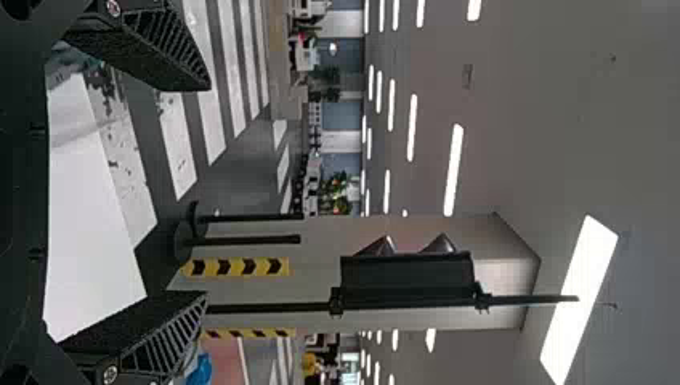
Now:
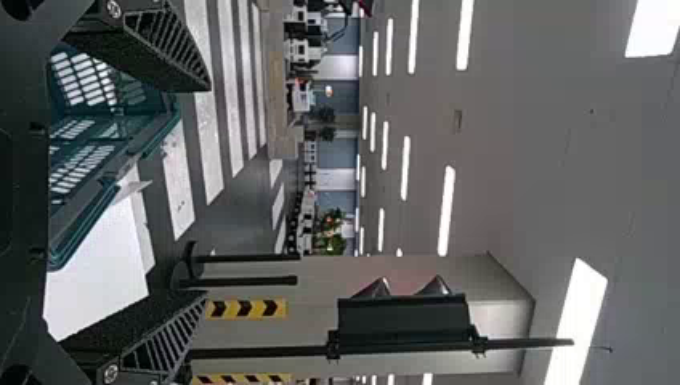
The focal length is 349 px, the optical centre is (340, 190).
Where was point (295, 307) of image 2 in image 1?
[299, 264]
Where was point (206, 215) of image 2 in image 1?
[208, 176]
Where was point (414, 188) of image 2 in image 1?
[420, 148]
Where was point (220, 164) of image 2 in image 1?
[221, 124]
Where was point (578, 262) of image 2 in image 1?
[588, 219]
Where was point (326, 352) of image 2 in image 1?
[328, 307]
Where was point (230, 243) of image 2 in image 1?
[234, 203]
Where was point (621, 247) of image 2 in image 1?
[635, 204]
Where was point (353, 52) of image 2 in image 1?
[359, 6]
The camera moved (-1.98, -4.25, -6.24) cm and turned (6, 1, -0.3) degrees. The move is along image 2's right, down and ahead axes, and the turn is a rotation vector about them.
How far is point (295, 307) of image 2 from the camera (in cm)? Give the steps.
In image 1: (299, 264)
Lens distortion: small
With the camera's turn undone = (299, 264) rotated by (-6, -1, 0.3) degrees = (291, 303)
Disparity in x = 291 - 295 = -4 px, too small to triangulate
Estimated depth: about 260.5 cm
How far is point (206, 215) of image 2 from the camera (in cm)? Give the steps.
In image 1: (208, 176)
Lens distortion: small
With the camera's turn undone = (208, 176) rotated by (-6, -1, 0.3) degrees = (201, 212)
Disparity in x = 201 - 206 = -5 px, too small to triangulate
Estimated depth: about 322.1 cm
